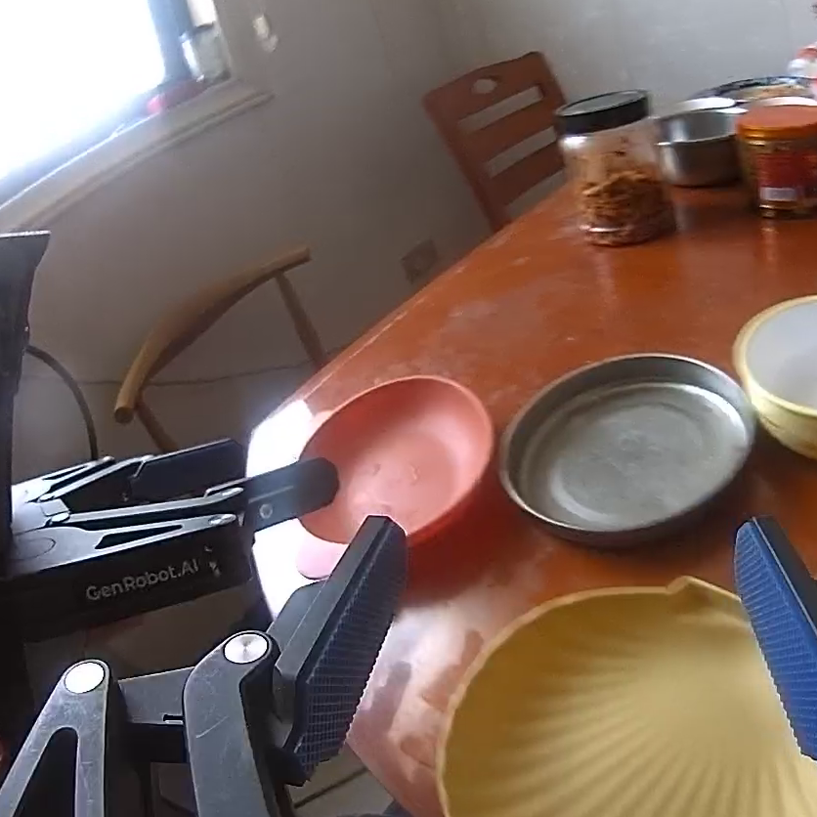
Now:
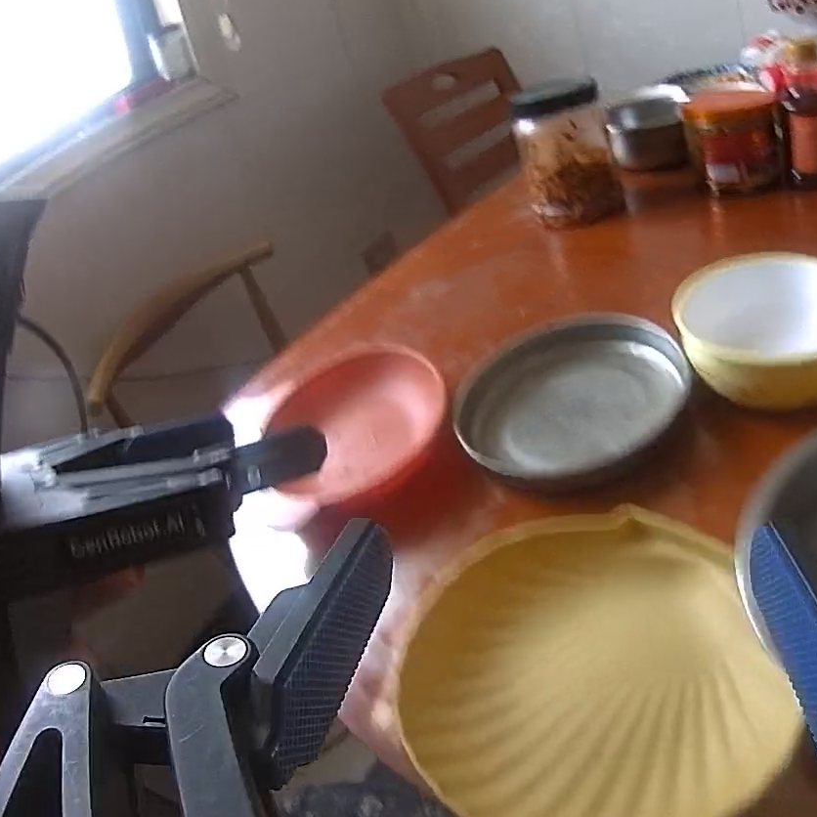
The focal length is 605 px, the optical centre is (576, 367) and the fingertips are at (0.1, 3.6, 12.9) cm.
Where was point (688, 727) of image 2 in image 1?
[743, 811]
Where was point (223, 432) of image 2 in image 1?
[240, 467]
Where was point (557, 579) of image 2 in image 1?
[612, 647]
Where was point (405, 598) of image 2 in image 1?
[450, 657]
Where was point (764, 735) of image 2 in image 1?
out of view
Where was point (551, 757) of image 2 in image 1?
out of view
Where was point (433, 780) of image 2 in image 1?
out of view
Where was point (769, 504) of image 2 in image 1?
out of view
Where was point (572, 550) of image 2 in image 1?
[627, 616]
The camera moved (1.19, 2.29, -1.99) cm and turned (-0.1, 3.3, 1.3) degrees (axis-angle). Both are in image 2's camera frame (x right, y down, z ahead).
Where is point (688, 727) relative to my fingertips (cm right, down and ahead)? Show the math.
Match in image 1: (743, 811)
Lens distortion: too large to triangulate
Estimated depth ≈ 18.8 cm
Right of the camera ≈ 4.1 cm
Down from the camera ≈ 13.0 cm
Offset = (right, down, depth) - fingertips = (4.1, 13.0, 18.8) - (0.1, 3.6, 12.9) = (4.0, 9.4, 5.9) cm
Between the fingers? no
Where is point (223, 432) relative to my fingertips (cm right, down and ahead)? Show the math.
Match in image 1: (240, 467)
Lens distortion: too large to triangulate
Estimated depth ≈ 24.3 cm
Right of the camera ≈ -16.3 cm
Down from the camera ≈ 3.0 cm
Offset = (right, down, depth) - fingertips = (-16.3, 3.0, 24.3) - (0.1, 3.6, 12.9) = (-16.4, -0.6, 11.4) cm
Between the fingers? no
